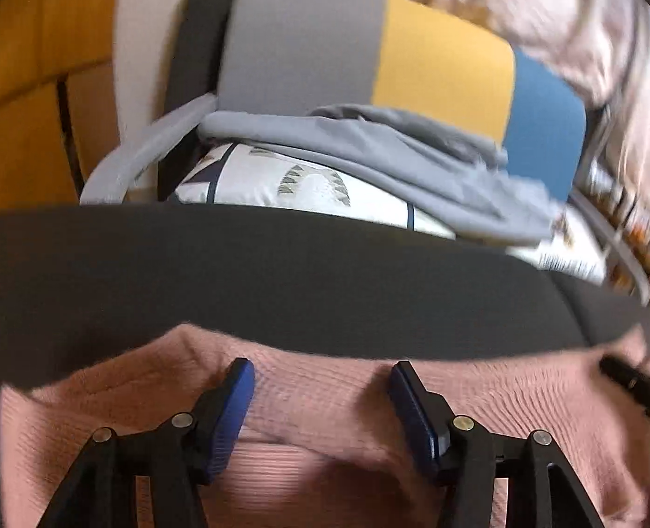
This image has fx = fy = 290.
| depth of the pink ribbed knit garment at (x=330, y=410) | 10 centimetres |
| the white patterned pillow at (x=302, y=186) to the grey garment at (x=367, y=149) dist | 15 centimetres |
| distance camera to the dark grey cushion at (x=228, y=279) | 17 centimetres |
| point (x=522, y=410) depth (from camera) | 11 centimetres |
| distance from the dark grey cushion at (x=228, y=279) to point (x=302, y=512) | 14 centimetres |
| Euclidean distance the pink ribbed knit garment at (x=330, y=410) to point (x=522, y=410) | 10 centimetres |
